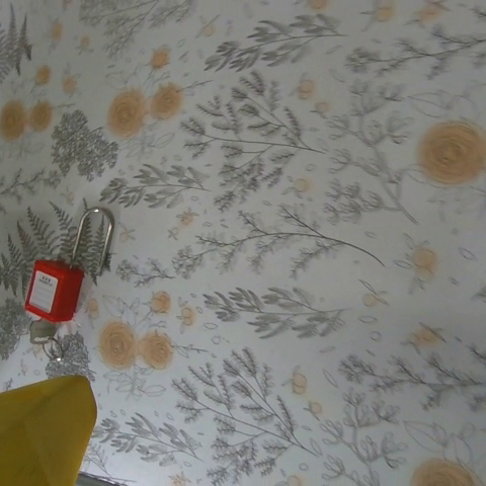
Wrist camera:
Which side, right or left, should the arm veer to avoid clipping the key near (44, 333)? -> right
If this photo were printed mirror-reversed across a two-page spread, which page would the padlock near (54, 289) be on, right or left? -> right
